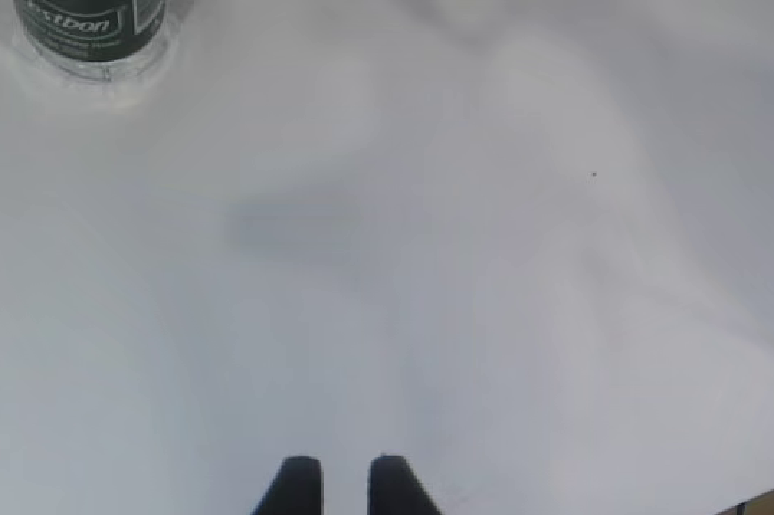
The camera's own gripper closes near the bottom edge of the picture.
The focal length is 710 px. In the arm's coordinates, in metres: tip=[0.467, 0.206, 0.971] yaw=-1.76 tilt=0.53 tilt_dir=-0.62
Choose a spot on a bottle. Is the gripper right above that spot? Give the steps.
Bottle: pixel (97, 39)
Where the gripper would land: (233, 441)
Error right in the image ≈ -0.060 m
Error up in the image ≈ 0.154 m
Image right, in the arm's axes = (cos(yaw), sin(yaw)) = (cos(-1.76), sin(-1.76)) = (-0.188, -0.982)
Image up, in the arm's axes = (-sin(yaw), cos(yaw)) = (0.982, -0.188)
Move = error right · image right + error up · image up = -0.060 · (-0.188, -0.982) + 0.154 · (0.982, -0.188) = (0.163, 0.030) m
Target = tip + move = (0.467, 0.206) + (0.163, 0.030) = (0.630, 0.236) m
Length of the move = √(0.163² + 0.030²) = 0.166 m
Lined up (within 0.02 m)? 0.166 ≥ 0.02, so no
